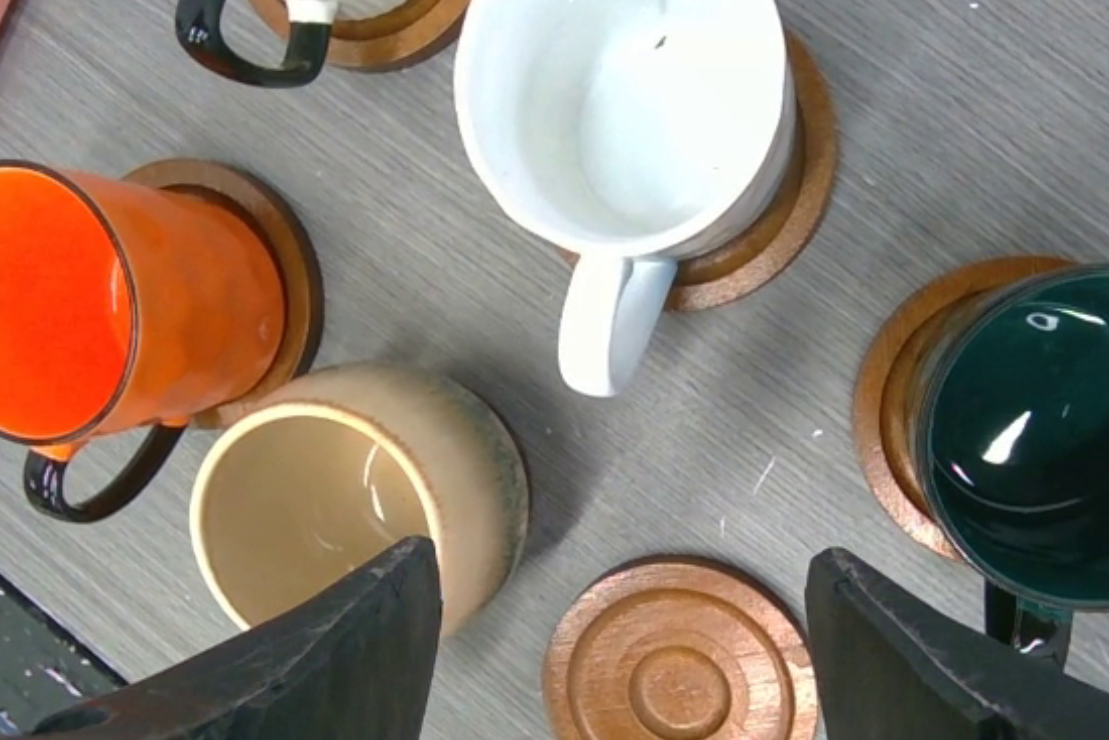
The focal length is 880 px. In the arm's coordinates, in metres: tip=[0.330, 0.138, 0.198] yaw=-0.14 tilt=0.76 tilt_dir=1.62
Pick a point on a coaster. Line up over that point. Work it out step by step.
Coaster: at (676, 666)
Where the gripper would land: (716, 439)
Offset right in the picture ≈ -0.016 m
Offset up in the picture ≈ -0.090 m
Picture right, in the arm's axes = (cos(yaw), sin(yaw)) = (cos(-0.14), sin(-0.14)) = (0.990, -0.140)
Picture up, in the arm's axes = (-sin(yaw), cos(yaw)) = (0.140, 0.990)
Move = offset right × picture right + offset up × picture up = -0.016 × (0.990, -0.140) + (-0.090) × (0.140, 0.990) = (-0.028, -0.087) m
New position = tip + move = (0.330, 0.138) + (-0.028, -0.087) = (0.302, 0.051) m
Distance to move = √((-0.028)² + (-0.087)²) = 0.091 m
Lined up to begin with (within 0.02 m)? 0.091 ≥ 0.02, so no
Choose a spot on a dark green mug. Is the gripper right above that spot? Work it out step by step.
Dark green mug: at (1103, 422)
Where the gripper would land: (716, 439)
Offset right in the picture ≈ 0.131 m
Offset up in the picture ≈ 0.009 m
Picture right, in the arm's axes = (cos(yaw), sin(yaw)) = (cos(-0.14), sin(-0.14)) = (0.990, -0.140)
Picture up, in the arm's axes = (-sin(yaw), cos(yaw)) = (0.140, 0.990)
Move = offset right × picture right + offset up × picture up = 0.131 × (0.990, -0.140) + 0.009 × (0.140, 0.990) = (0.131, -0.009) m
New position = tip + move = (0.330, 0.138) + (0.131, -0.009) = (0.461, 0.129) m
Distance to move = √(0.131² + (-0.009)²) = 0.131 m
Lined up (within 0.02 m)? 0.131 ≥ 0.02, so no
